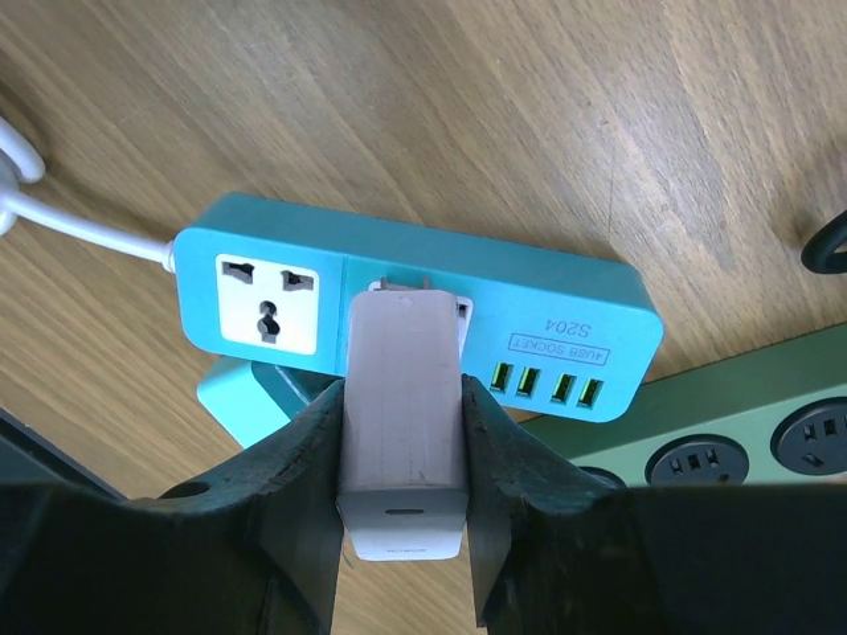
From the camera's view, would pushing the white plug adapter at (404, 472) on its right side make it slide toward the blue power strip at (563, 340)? no
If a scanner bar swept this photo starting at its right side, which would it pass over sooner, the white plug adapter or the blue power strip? the blue power strip
